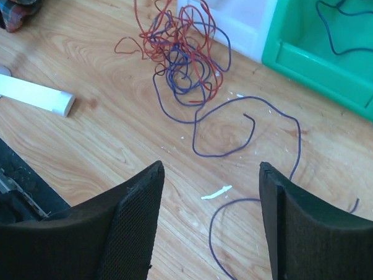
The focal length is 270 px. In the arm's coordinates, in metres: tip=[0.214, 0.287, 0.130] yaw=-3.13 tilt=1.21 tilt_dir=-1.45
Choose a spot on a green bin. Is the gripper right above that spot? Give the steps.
Green bin: pixel (315, 80)
Spot straight below the gripper: (250, 192)
Offset right in the image ≈ 0.069 m
Offset up in the image ≈ 0.092 m
Image right, in the arm's axes = (cos(yaw), sin(yaw)) = (cos(-3.13), sin(-3.13)) = (-1.000, -0.012)
Image up, in the arm's axes = (-sin(yaw), cos(yaw)) = (0.012, -1.000)
Move = offset right × image right + offset up × image up = 0.069 × (-1.000, -0.012) + 0.092 × (0.012, -1.000) = (-0.068, -0.093) m
Goal = tip + move = (0.214, 0.287) + (-0.068, -0.093) = (0.146, 0.194) m
Distance to move = √((-0.068)² + (-0.093)²) = 0.115 m
Lined up (within 0.02 m)? 0.115 ≥ 0.02, so no
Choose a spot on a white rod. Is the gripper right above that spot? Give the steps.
White rod: pixel (21, 92)
Spot straight below the gripper: (250, 192)
Offset right in the image ≈ -0.312 m
Offset up in the image ≈ 0.142 m
Image right, in the arm's axes = (cos(yaw), sin(yaw)) = (cos(-3.13), sin(-3.13)) = (-1.000, -0.012)
Image up, in the arm's axes = (-sin(yaw), cos(yaw)) = (0.012, -1.000)
Move = offset right × image right + offset up × image up = -0.312 × (-1.000, -0.012) + 0.142 × (0.012, -1.000) = (0.314, -0.138) m
Goal = tip + move = (0.214, 0.287) + (0.314, -0.138) = (0.528, 0.149) m
Distance to move = √(0.314² + (-0.138)²) = 0.343 m
Lined up (within 0.02 m)? 0.343 ≥ 0.02, so no
